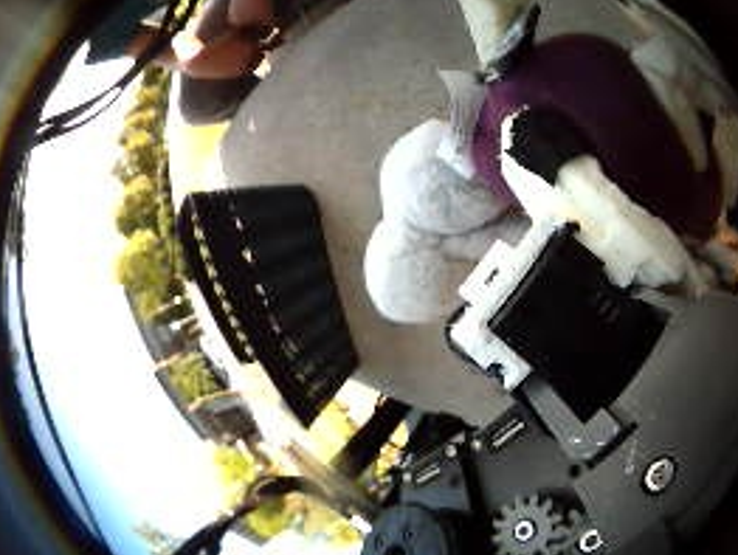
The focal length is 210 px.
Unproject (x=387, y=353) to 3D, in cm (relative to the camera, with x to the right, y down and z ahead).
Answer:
(2.5, 11.0, 30.0)

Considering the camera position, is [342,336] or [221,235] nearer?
[221,235]

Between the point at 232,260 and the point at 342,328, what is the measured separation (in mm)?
186

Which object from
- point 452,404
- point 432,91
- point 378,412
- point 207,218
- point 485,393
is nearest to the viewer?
point 432,91

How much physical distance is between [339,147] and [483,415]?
38.2 cm

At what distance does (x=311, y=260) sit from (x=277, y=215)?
69 millimetres

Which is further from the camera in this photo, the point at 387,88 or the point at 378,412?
the point at 378,412

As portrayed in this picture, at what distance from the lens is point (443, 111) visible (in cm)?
13.8

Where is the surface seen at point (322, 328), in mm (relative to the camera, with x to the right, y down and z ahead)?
(-64, 68, 285)

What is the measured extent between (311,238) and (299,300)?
0.077 meters

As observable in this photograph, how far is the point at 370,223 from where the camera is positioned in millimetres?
226

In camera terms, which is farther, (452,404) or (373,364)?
(373,364)

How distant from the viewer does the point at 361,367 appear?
36.5 centimetres

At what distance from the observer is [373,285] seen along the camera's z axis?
15.0cm

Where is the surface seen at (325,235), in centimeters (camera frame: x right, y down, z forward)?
(-5.8, -5.5, 27.9)

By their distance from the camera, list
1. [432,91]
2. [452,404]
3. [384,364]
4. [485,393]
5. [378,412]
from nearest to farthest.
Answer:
[432,91], [485,393], [452,404], [384,364], [378,412]

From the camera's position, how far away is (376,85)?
163mm

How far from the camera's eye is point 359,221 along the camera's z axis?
0.235 metres

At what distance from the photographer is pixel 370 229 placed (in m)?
0.229

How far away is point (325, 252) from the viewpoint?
11.13 inches

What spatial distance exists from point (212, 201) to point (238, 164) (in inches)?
13.02

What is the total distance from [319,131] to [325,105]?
0.031 metres

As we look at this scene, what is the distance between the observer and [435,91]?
0.442 feet
